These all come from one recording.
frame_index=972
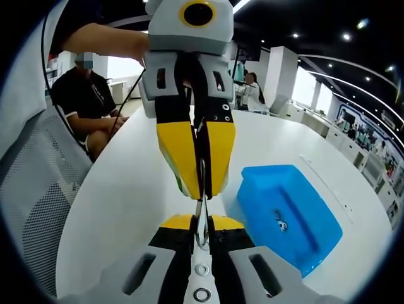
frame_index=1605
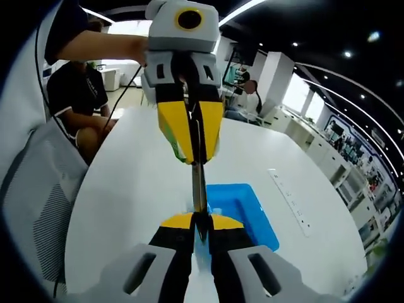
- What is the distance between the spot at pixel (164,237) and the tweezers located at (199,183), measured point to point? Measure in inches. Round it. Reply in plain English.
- Taking depth into account, the spot at pixel (164,237) and the tweezers located at (199,183) are 2 inches apart.
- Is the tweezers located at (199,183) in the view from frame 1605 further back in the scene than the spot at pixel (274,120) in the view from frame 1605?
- No.
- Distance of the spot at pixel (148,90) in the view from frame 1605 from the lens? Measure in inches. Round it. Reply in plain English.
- The spot at pixel (148,90) in the view from frame 1605 lies at roughly 4 inches from the camera.
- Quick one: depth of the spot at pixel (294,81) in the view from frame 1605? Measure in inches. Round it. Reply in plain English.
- The estimated depth of the spot at pixel (294,81) in the view from frame 1605 from the camera is 140 inches.
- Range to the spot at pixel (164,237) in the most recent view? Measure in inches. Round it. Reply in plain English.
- The distance between the lens and the spot at pixel (164,237) in the most recent view is 3 inches.
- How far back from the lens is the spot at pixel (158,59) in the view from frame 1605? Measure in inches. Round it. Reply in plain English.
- The spot at pixel (158,59) in the view from frame 1605 has a depth from the camera of 4 inches.
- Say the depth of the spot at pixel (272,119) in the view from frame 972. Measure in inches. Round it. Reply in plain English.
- The distance from the camera to the spot at pixel (272,119) in the view from frame 972 comes out to 27 inches.
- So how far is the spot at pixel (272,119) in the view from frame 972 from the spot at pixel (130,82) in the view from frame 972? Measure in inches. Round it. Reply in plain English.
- In the real scene, the spot at pixel (272,119) in the view from frame 972 and the spot at pixel (130,82) in the view from frame 972 are separated by 172 inches, point to point.
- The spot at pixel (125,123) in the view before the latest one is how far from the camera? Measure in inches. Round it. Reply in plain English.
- The distance from the camera to the spot at pixel (125,123) in the view before the latest one is 15 inches.
